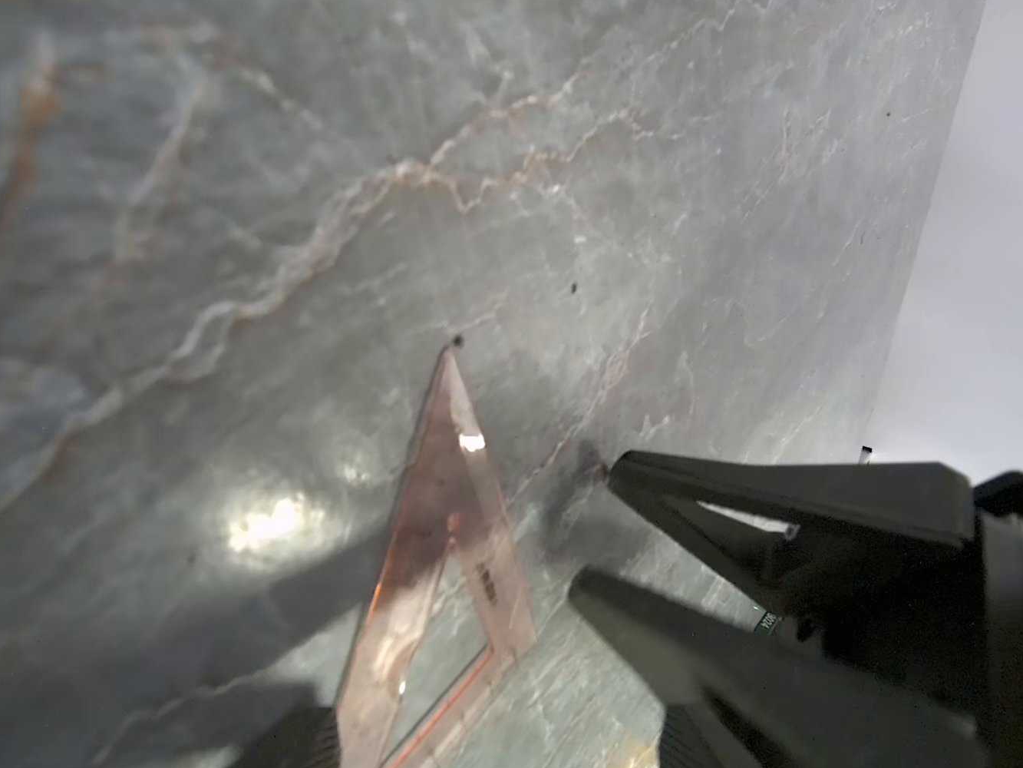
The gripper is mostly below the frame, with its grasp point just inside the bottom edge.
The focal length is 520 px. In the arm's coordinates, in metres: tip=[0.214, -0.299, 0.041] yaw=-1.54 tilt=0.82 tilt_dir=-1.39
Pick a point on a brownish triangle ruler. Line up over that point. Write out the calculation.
Brownish triangle ruler: pixel (439, 576)
Going straight down, the gripper lands at: (409, 664)
Gap right in the picture ≈ 0.009 m
Gap up in the picture ≈ 0.016 m
Picture right, in the arm's axes = (cos(yaw), sin(yaw)) = (cos(-1.54), sin(-1.54)) = (0.031, -1.000)
Picture up, in the arm's axes = (-sin(yaw), cos(yaw)) = (1.000, 0.031)
Move = gap right × picture right + gap up × picture up = 0.009 × (0.031, -1.000) + 0.016 × (1.000, 0.031) = (0.016, -0.009) m
Goal = tip + move = (0.214, -0.299) + (0.016, -0.009) = (0.230, -0.308) m
Distance to move = √(0.016² + (-0.009)²) = 0.018 m
Lined up before the move (within 0.02 m)? 0.018 < 0.02, so yes
